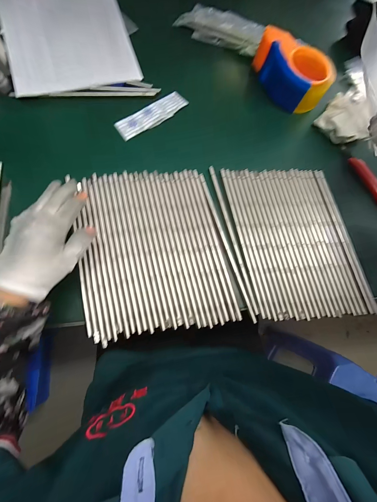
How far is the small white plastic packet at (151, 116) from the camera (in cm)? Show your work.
Edges: (119, 133), (184, 98)
Physical size ≈ 13.2 cm
Size in the image = √((184 - 119)² + (133 - 98)²) = 74 px
Focal length ≈ 220 px
Depth = focal length × physical size / size in the image = 220 × 13.2 / 74 = 39.2 cm
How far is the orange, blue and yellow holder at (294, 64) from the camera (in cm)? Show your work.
Edges: (256, 50), (327, 91)
Physical size ≈ 15.0 cm
Size in the image = √((327 - 256)² + (91 - 50)²) = 82 px
Depth = focal length × physical size / size in the image = 220 × 15.0 / 82 = 40.2 cm
